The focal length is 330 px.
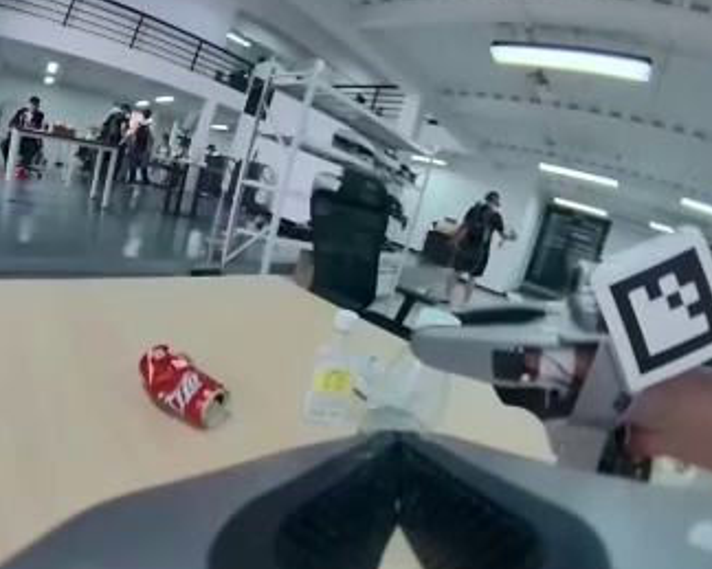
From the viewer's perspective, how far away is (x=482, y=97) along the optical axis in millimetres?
3659

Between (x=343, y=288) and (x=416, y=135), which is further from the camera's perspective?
(x=416, y=135)

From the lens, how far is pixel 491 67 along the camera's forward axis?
286.7 cm

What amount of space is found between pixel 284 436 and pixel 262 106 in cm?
268.4

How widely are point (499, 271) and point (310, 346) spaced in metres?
5.17

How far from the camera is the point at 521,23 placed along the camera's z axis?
1881mm

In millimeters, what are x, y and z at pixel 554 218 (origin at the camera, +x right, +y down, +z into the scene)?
(3368, -1118, 4950)

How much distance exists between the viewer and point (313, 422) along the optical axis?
475mm

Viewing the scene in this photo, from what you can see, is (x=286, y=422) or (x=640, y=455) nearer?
(x=640, y=455)

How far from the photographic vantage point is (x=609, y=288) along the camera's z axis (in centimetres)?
15.5

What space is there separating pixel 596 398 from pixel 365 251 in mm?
1508

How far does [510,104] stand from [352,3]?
87.18 inches

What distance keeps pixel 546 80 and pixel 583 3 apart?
29.42 inches

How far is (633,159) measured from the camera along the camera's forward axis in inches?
138.73

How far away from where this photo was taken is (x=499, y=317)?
0.24m

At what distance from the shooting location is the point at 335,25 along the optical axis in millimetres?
2541

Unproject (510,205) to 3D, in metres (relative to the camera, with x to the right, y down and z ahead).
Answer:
(2.487, -1.280, 4.872)

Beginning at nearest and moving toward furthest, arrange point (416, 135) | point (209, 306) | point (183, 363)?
point (183, 363) → point (209, 306) → point (416, 135)

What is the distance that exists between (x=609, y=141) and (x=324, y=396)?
487.4cm

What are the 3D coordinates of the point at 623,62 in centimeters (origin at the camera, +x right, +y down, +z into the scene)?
(168.9, -143.4, 146.5)

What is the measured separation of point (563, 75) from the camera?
2474mm

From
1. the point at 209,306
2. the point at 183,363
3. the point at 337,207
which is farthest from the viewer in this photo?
the point at 337,207

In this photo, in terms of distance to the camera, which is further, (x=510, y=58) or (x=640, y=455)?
(x=510, y=58)
